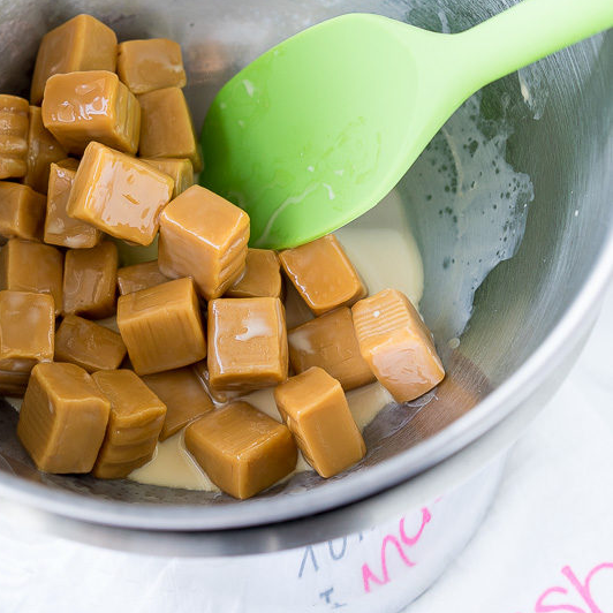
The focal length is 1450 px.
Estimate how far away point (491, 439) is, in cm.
29.1
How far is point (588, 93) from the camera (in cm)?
33.5
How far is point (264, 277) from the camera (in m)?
0.38
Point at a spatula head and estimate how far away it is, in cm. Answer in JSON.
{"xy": [323, 125], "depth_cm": 38.1}
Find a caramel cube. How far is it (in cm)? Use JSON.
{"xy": [203, 240], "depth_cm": 35.2}
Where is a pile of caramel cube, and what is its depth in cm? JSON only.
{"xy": [168, 302], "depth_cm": 35.7}
